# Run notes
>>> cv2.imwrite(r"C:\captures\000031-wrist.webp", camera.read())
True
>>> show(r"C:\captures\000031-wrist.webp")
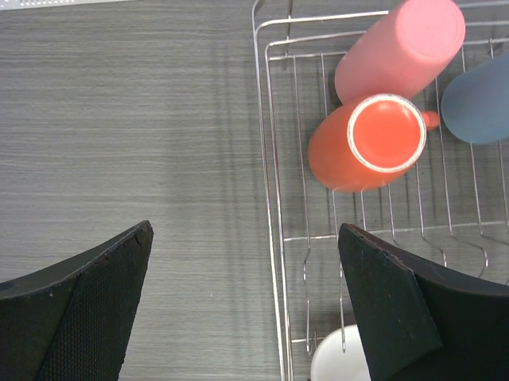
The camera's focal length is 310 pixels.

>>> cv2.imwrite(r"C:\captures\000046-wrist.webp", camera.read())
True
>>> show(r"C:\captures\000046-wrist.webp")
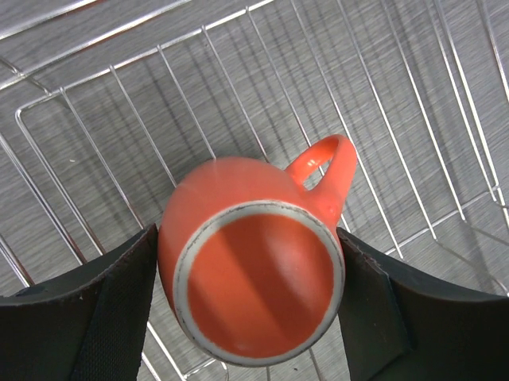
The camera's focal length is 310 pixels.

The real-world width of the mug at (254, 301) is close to 6.6 centimeters.
